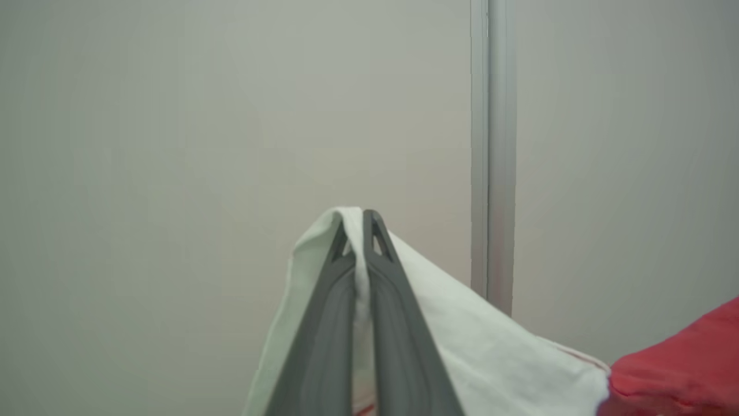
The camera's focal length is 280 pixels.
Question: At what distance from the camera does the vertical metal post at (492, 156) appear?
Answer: about 418 mm

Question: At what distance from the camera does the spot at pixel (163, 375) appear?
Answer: about 339 mm

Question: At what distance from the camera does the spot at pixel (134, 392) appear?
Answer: about 334 mm

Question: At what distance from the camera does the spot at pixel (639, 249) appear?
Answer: about 453 mm

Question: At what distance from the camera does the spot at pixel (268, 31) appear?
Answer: about 347 mm

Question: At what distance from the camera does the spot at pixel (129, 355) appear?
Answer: about 330 mm

